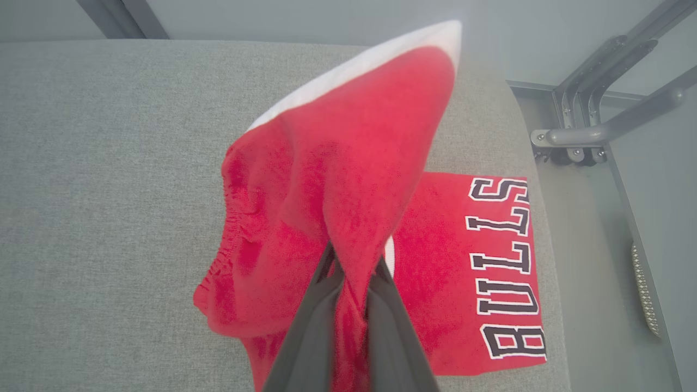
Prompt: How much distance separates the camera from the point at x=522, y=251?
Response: 210 mm.

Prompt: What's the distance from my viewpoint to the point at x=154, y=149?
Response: 224 mm.

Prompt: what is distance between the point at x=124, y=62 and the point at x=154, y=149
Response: 115 mm.

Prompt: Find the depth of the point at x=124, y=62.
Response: 257 mm.

